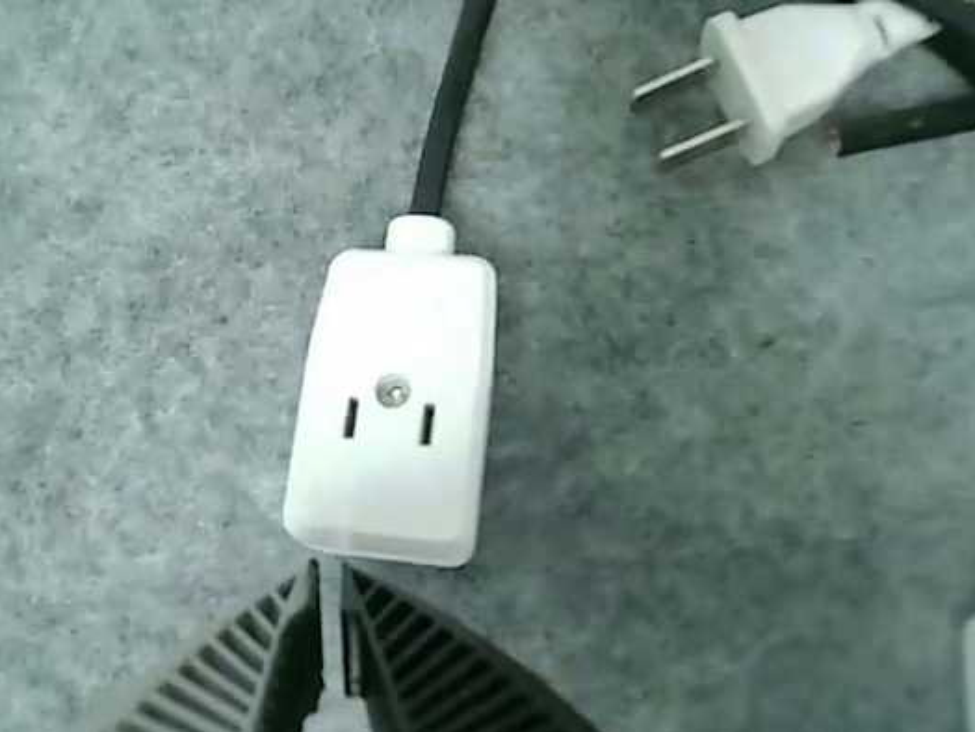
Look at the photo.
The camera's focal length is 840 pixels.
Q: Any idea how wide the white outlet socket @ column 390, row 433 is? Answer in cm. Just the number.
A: 3.0
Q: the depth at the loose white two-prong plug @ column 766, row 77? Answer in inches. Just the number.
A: 5.3
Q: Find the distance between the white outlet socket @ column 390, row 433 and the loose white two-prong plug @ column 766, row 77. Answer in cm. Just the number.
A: 8.3
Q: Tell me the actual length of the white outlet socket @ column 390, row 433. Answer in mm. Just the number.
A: 57
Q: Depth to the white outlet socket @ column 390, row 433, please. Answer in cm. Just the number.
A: 12.8
